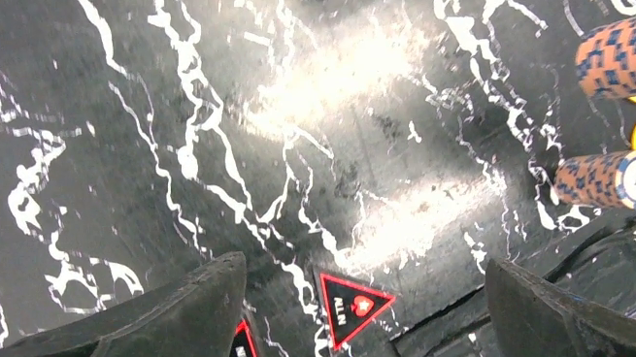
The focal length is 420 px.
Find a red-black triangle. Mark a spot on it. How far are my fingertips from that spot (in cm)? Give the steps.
Where the fingertips would meet: pixel (363, 263), depth ≈ 14.9 cm
Red-black triangle: pixel (355, 302), depth ≈ 30.8 cm
Forward = object depth - fingertip depth = 30.8 - 14.9 = 15.9 cm
Right of the fingertips ≈ -0.8 cm
Down from the fingertips ≈ 4.7 cm
Distance = √(forward² + right² + down²) = √(15.9² + (-0.8)² + 4.7²) = 16.6 cm
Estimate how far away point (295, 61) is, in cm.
29.2
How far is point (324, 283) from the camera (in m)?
0.303
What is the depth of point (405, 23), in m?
0.304
